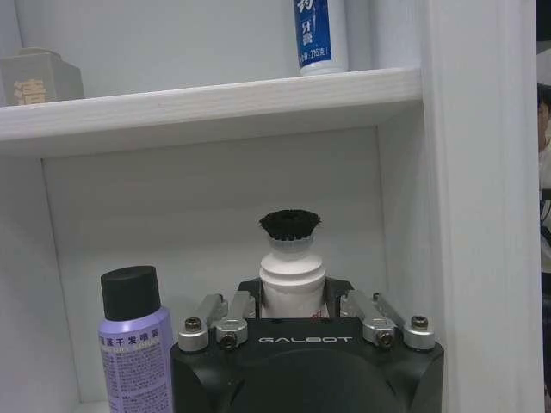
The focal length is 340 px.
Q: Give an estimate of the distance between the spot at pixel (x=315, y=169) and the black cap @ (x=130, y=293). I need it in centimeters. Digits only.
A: 15.2
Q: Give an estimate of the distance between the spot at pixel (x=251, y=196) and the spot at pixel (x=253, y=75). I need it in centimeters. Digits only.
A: 9.2
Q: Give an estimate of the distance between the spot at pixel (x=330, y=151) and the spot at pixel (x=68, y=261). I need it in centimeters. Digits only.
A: 22.5
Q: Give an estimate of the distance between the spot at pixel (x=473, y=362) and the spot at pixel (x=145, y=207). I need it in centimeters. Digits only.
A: 23.5
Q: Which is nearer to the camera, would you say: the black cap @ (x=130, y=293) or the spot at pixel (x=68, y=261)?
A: black cap @ (x=130, y=293)
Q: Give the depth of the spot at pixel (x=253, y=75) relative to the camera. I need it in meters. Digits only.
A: 0.256
